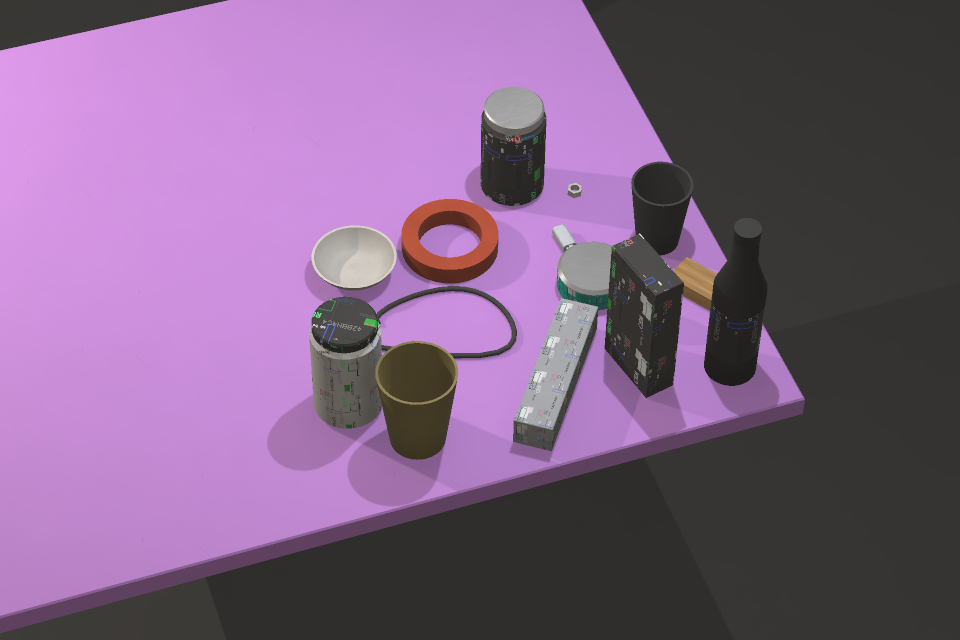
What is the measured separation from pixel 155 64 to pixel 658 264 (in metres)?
0.808

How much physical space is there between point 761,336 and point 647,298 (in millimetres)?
230

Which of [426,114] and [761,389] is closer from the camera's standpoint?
[761,389]

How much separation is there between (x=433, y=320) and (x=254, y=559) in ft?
1.244

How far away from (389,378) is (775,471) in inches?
45.94

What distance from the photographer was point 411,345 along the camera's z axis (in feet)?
8.908

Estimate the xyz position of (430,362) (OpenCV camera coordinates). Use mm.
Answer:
(-55, 47, 2729)

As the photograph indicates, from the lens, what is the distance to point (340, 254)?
2.945 meters

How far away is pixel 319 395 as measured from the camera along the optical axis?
2749mm

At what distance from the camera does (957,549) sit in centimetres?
365.2

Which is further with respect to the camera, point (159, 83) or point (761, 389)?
point (159, 83)

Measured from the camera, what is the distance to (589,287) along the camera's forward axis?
9.431ft

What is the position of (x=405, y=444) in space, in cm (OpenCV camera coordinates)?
(-8.2, 13.7, 272.8)

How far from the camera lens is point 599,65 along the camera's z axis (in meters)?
3.173

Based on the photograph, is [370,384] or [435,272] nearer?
[370,384]

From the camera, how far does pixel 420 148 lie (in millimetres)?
3071

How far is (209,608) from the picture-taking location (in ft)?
11.718
